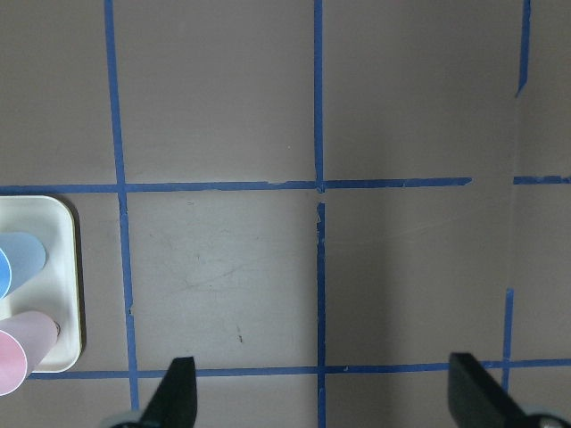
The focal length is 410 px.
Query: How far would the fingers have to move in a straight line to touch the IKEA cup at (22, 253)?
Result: 42.5 cm
